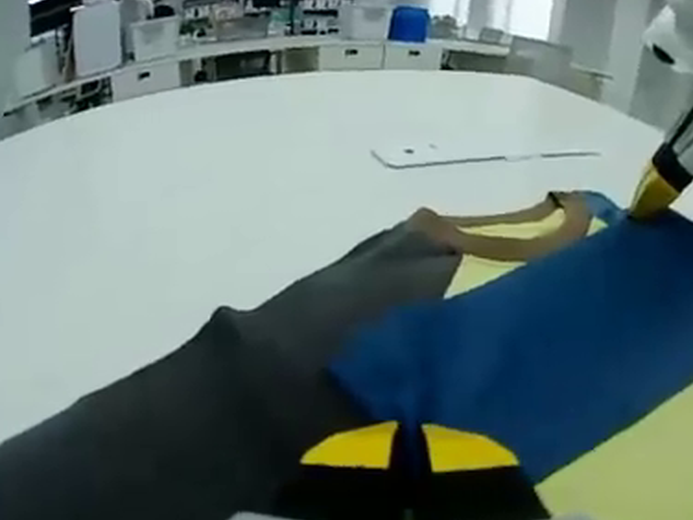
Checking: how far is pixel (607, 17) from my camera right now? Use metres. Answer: About 2.73 meters.
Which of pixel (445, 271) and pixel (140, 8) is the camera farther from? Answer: Pixel (140, 8).
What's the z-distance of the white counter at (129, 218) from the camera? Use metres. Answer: About 0.27 meters.
